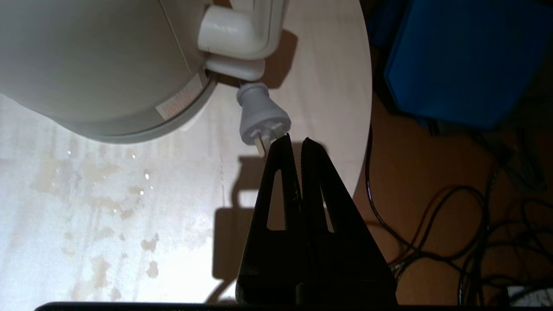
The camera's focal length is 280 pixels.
[request] 9 centimetres — is point 202,170 closer than that to the camera? Return a boolean.
[reply] False
[request] If I'm looking through this camera, how far away is the loose plug located at 261,117, in cm?
[reply] Around 17.3 centimetres.
[request] does the camera sit more than 9 centimetres from point 304,118
Return a boolean.
[reply] True
[request] Which of these is closer to the viewer: point 344,68 or point 483,48?
[reply] Point 344,68.
[request] Please tell me the depth of point 49,236 as seen from the camera. Use cm.
[reply] Around 19.2 centimetres.
[request] What's the camera's distance to point 212,201, in cm?
[reply] Around 20.4 centimetres.
[request] how far away is point 118,125 from the camera in this shot
Use cm.
[reply] Around 17.1 centimetres.
[request] Measure how far the loose plug located at 261,117 and point 202,170 are from each other. Use cm.
[reply] Around 6.7 centimetres.
